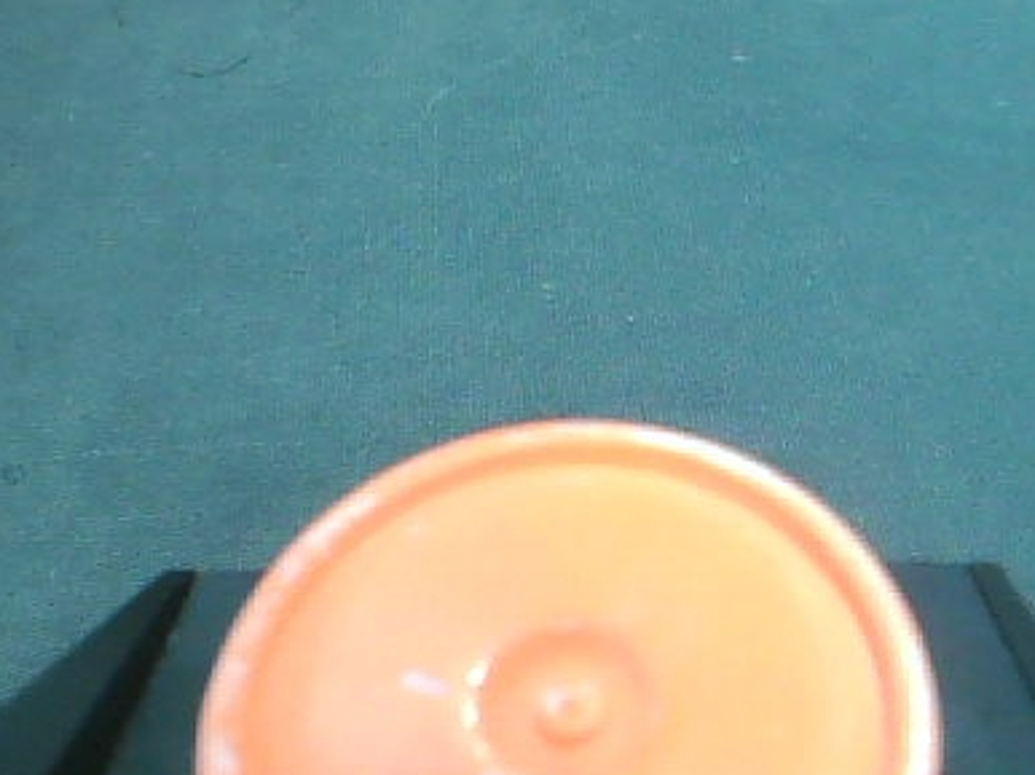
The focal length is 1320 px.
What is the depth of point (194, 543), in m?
0.459
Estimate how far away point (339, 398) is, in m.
0.504
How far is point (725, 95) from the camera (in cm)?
62.9
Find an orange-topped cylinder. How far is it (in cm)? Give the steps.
Location: (575, 703)
Endpoints: (207, 699), (934, 699)
Span in pixels = 934 - 207 = 727 px
True span ≈ 4.5 cm
Depth = focal length * true span / span in pixels = 1320 * 4.5 / 727 = 8.2 cm
